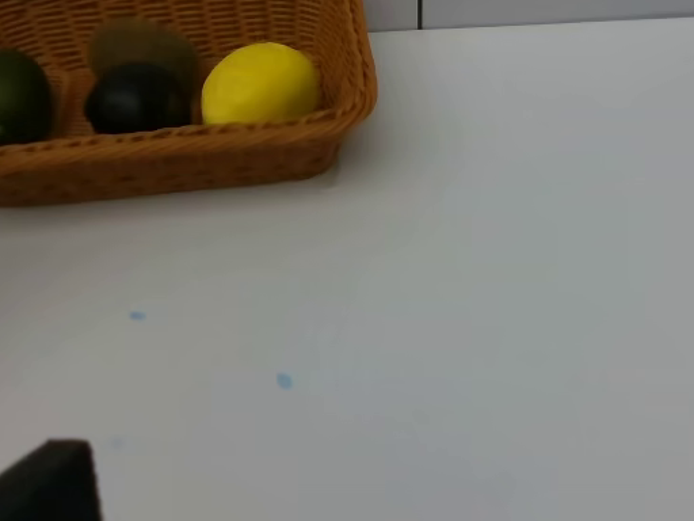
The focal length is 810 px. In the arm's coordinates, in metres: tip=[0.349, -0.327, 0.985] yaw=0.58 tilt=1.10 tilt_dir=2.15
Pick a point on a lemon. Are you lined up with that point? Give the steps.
Lemon: pixel (260, 83)
Going straight down, the gripper lands: below the image
Error right in the image ≈ -0.080 m
Error up in the image ≈ 0.368 m
Image right, in the arm's axes = (cos(yaw), sin(yaw)) = (cos(0.58), sin(0.58)) = (0.836, 0.548)
Image up, in the arm's axes = (-sin(yaw), cos(yaw)) = (-0.548, 0.836)
Move = error right × image right + error up × image up = -0.080 × (0.836, 0.548) + 0.368 × (-0.548, 0.836) = (-0.269, 0.264) m
Goal = tip + move = (0.349, -0.327) + (-0.269, 0.264) = (0.080, -0.063) m
Length of the move = √((-0.269)² + 0.264²) = 0.377 m
Lined up (within 0.02 m)? 0.377 ≥ 0.02, so no
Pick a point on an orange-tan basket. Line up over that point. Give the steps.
Orange-tan basket: pixel (156, 166)
Going straight down, the gripper lands: below the image
Error right in the image ≈ -0.145 m
Error up in the image ≈ 0.326 m
Image right, in the arm's axes = (cos(yaw), sin(yaw)) = (cos(0.58), sin(0.58)) = (0.836, 0.548)
Image up, in the arm's axes = (-sin(yaw), cos(yaw)) = (-0.548, 0.836)
Move = error right × image right + error up × image up = -0.145 × (0.836, 0.548) + 0.326 × (-0.548, 0.836) = (-0.300, 0.193) m
Goal = tip + move = (0.349, -0.327) + (-0.300, 0.193) = (0.049, -0.134) m
Length of the move = √((-0.300)² + 0.193²) = 0.357 m
Lined up before the move (within 0.02 m)? 0.357 ≥ 0.02, so no
